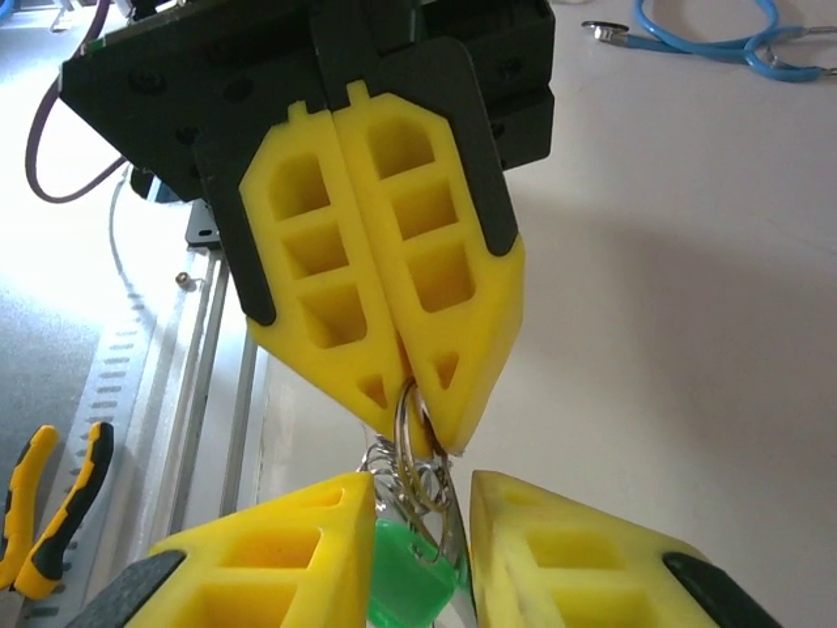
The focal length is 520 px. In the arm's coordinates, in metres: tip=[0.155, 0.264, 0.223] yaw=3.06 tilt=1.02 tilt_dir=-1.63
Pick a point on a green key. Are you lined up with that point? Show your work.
Green key: pixel (408, 582)
Spot straight below the gripper: (423, 497)
Offset right in the picture ≈ -0.004 m
Offset up in the picture ≈ -0.013 m
Picture right, in the arm's axes = (cos(yaw), sin(yaw)) = (cos(3.06), sin(3.06)) = (-0.997, 0.082)
Picture up, in the arm's axes = (-sin(yaw), cos(yaw)) = (-0.082, -0.997)
Move = offset right · picture right + offset up · picture up = -0.004 · (-0.997, 0.082) + (-0.013) · (-0.082, -0.997) = (0.005, 0.013) m
New position = tip + move = (0.155, 0.264) + (0.005, 0.013) = (0.160, 0.277) m
Length of the move = √(0.005² + 0.013²) = 0.014 m
Lined up (within 0.02 m)? 0.014 < 0.02, so yes
